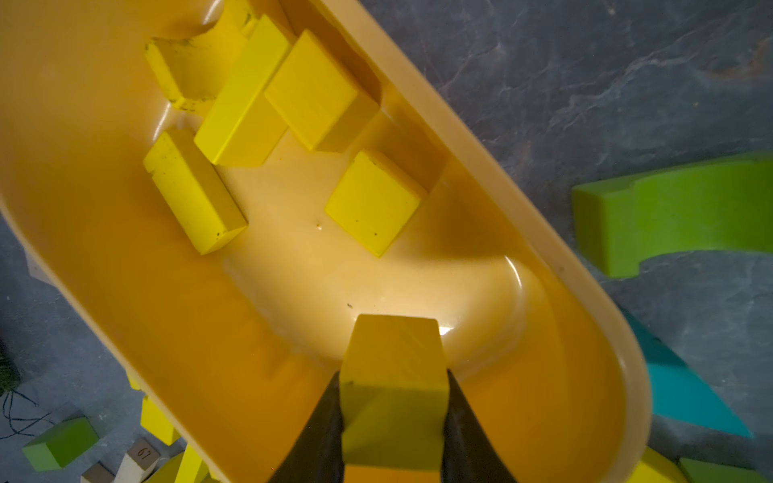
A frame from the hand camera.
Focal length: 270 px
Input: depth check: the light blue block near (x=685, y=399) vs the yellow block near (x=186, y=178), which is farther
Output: The yellow block
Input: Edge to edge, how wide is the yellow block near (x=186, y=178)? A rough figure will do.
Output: 3 cm
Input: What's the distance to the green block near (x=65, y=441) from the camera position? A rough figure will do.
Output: 27 cm
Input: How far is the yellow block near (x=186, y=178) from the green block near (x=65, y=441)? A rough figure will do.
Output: 33 cm
